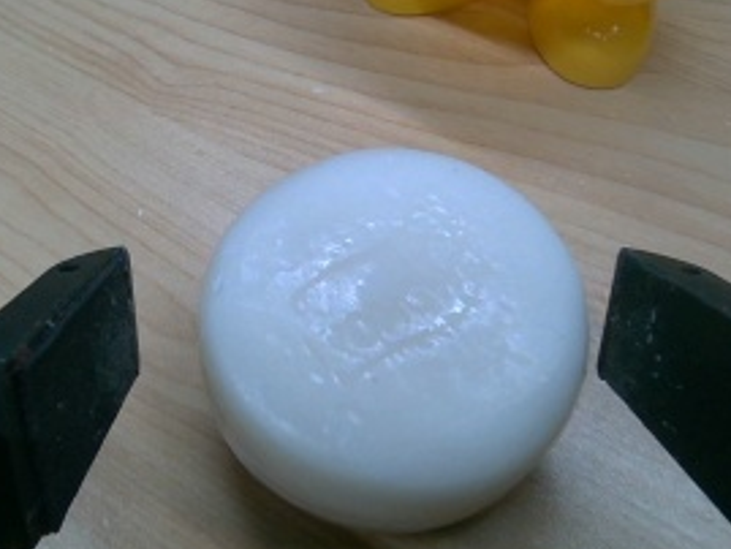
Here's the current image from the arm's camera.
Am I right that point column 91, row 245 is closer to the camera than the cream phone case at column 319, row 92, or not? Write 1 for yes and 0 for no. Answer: No cream phone case in view, so I can't say.
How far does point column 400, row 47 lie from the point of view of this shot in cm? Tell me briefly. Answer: Around 17.6 cm.
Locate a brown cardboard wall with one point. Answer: This image doesn't seem to have a brown cardboard wall in it.
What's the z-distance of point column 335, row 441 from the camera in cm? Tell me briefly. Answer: Looks like 8.5 cm.
